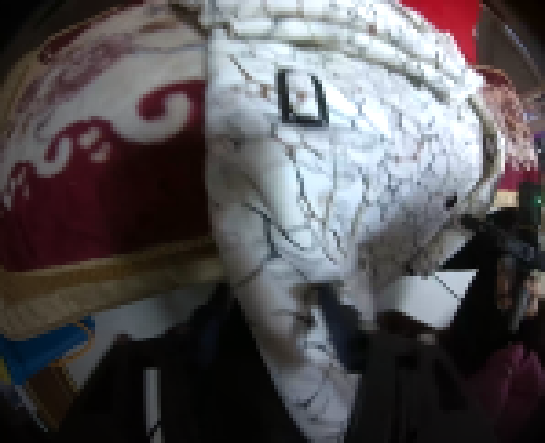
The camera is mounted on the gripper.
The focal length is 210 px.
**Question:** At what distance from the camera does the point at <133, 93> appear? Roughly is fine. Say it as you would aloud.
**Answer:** three inches

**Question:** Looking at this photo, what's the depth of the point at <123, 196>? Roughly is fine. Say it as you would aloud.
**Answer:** four inches

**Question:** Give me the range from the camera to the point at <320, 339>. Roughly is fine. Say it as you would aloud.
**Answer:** three inches

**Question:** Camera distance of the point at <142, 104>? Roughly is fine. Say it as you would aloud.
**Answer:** three inches

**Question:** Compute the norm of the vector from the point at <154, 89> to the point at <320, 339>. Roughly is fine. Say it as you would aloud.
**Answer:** six inches

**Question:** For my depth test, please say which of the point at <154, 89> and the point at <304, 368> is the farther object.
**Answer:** the point at <154, 89>

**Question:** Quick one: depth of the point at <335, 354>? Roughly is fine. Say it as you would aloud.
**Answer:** three inches

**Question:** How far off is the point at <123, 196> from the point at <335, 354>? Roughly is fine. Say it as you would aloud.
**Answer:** five inches

